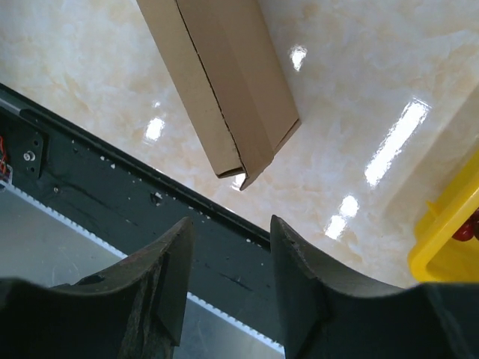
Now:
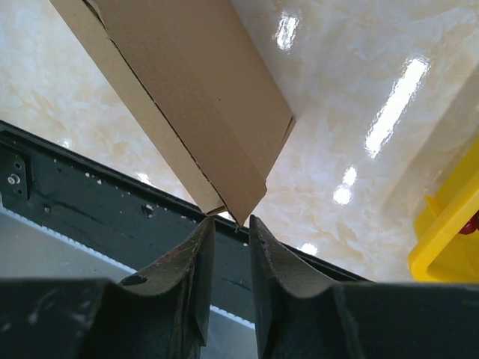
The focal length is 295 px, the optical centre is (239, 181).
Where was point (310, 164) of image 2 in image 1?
[319, 163]
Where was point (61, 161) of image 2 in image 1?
[79, 143]
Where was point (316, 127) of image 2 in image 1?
[328, 128]
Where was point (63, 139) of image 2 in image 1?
[85, 121]
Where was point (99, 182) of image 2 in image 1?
[112, 166]
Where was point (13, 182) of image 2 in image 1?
[28, 158]
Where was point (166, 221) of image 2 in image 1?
[173, 211]
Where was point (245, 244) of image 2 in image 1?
[247, 240]
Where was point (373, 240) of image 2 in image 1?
[373, 244]
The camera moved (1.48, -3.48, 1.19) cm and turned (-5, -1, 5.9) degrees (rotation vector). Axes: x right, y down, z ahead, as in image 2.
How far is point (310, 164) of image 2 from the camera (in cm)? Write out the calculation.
In image 1: (319, 163)
Lens distortion: small
Without the rotation = (319, 163) rotated by (5, 1, -5.9) degrees = (322, 128)
Disparity in y = 128 − 164 = -36 px
Pixels from centre = 128 − 181 = -53 px
Depth = (focal length × move down − pixels from centre × move ahead) ÷ disparity = (295 × (-3.48) − (-53) × 1.19) ÷ (-36) = (-1026.6 − (-63.07)) ÷ (-36) = -963.53 ÷ (-36) = 26.8 cm
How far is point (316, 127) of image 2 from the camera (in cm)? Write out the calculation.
In image 1: (328, 128)
Lens distortion: small
Without the rotation = (328, 128) rotated by (5, 1, -5.9) degrees = (328, 91)
Disparity in y = 91 − 127 = -36 px
Pixels from centre = 91 − 181 = -90 px
Depth = (focal length × move down − pixels from centre × move ahead) ÷ disparity = (295 × (-3.48) − (-90) × 1.19) ÷ (-36) = (-1026.6 − (-107.1)) ÷ (-36) = -919.5 ÷ (-36) = 25.5 cm
